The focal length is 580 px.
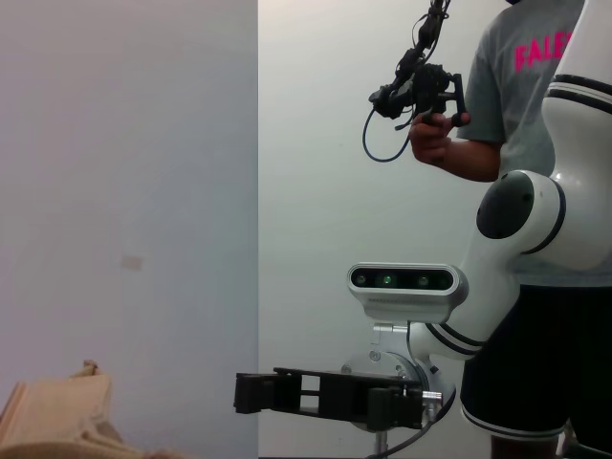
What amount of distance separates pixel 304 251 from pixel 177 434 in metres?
1.54

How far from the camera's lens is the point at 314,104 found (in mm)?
2454

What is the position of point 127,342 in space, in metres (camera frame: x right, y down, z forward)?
(-0.263, 0.170, 0.898)

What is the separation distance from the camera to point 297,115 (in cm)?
244.6

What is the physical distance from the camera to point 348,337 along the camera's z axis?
8.068 feet

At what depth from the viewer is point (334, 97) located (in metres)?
2.46

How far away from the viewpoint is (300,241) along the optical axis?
243.8 cm

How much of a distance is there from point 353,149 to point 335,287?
588 millimetres

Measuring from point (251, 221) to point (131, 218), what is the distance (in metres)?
0.19

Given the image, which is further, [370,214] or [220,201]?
[370,214]

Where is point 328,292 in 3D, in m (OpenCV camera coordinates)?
(0.122, 0.253, 2.449)

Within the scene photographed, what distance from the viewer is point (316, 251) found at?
244.3cm

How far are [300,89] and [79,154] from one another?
1.68 metres

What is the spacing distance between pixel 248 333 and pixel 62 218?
1.117 ft

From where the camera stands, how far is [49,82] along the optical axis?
85.8cm

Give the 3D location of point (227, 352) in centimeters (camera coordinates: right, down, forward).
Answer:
(-11.9, 19.8, 95.7)

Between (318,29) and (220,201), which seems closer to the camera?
(220,201)

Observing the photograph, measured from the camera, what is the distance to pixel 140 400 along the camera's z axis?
906 mm

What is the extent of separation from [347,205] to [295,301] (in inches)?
18.16

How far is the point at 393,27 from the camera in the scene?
2.52 metres
